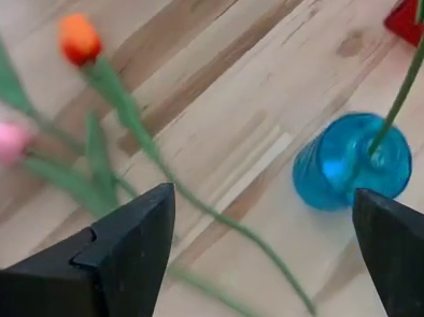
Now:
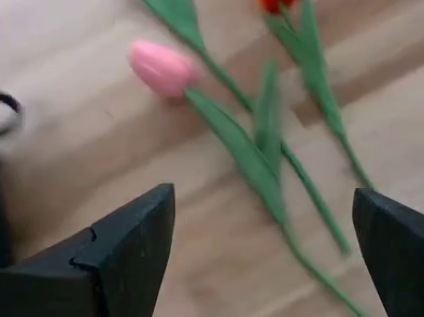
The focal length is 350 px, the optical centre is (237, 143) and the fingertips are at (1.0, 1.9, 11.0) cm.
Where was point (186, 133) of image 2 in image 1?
[32, 189]
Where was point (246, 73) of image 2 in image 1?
[75, 123]
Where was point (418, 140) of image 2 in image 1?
[212, 146]
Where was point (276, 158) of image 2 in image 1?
[111, 189]
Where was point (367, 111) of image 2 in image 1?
[173, 133]
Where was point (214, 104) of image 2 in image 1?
[50, 160]
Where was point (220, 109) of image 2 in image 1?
[56, 163]
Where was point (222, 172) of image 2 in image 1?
[70, 211]
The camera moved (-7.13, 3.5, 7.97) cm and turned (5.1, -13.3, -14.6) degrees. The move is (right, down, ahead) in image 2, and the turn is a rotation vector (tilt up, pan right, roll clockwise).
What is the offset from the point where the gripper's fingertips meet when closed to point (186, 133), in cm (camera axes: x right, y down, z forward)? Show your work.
Match in image 1: (32, 189)
Lens distortion: small
Corrected for the turn = (32, 189) rotated by (-5.1, 13.3, 14.6) degrees = (120, 176)
Shift in x = 120 − 186 = -66 px
Pixels from centre = 120 − 237 = -117 px
Depth = (focal length × move right − pixels from centre × move ahead) / shift = (350 × (-7.13) − (-117) × 7.97) / (-66) = (-2495.5 − (-932.49)) / (-66) = -1563.01 / (-66) = 23.7 cm
Right of the camera = (x − centre x) × depth / focal length = (186 − 237) × 23.7 / 350 = -3.5 cm
Down from the camera = (y − centre y) × depth / focal length = (133 − 143) × 23.7 / 350 = -0.7 cm
From the fingertips = (right, down, depth) − fingertips = (-3.5, -0.7, 23.7) − (1.0, 1.9, 11.0) = (-4.5, -2.6, 12.7) cm
Between the fingers? no
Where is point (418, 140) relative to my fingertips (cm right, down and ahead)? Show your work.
Match in image 1: (212, 146)
Lens distortion: small
Corrected for the turn = (212, 146) rotated by (-5.1, 13.3, 14.6) degrees = (289, 181)
Shift in x = 289 − 418 = -129 px
Pixels from centre = 289 − 237 = 52 px
Depth = (focal length × move right − pixels from centre × move ahead) / shift = (350 × (-7.13) − 52 × 7.97) / (-129) = (-2495.5 − 414.44) / (-129) = -2909.94 / (-129) = 22.6 cm
Right of the camera = (x − centre x) × depth / focal length = (418 − 237) × 22.6 / 350 = 11.7 cm
Down from the camera = (y − centre y) × depth / focal length = (140 − 143) × 22.6 / 350 = -0.2 cm
From the fingertips = (right, down, depth) − fingertips = (11.7, -0.2, 22.6) − (1.0, 1.9, 11.0) = (10.7, -2.1, 11.6) cm
Between the fingers? no
